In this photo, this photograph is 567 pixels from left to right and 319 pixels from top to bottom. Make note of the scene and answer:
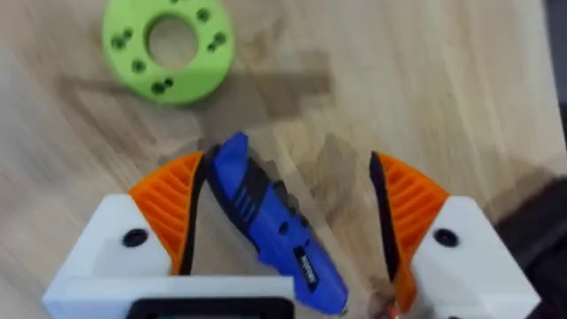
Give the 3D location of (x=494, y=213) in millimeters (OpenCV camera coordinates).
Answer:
(252, 71, 393)

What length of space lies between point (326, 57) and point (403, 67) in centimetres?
8.1

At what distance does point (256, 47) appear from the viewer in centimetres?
26.7

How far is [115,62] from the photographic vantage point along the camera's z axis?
8.80 inches

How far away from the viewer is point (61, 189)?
252mm

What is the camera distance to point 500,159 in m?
0.376

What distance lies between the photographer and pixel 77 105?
0.792 feet

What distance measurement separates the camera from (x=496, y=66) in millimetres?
342

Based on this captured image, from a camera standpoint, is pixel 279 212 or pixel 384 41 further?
pixel 384 41

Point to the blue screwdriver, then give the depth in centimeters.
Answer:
(269, 225), 26.8 centimeters

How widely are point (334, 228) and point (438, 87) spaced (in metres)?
0.178

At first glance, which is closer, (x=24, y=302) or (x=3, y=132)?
(x=3, y=132)

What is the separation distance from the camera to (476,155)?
36.4cm

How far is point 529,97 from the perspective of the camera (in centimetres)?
36.6

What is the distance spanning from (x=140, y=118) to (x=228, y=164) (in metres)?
0.079

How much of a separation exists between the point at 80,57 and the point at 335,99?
20.6cm

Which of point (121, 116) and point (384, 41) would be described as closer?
point (121, 116)

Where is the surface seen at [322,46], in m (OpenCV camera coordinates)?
(0.031, -0.095, 0.283)
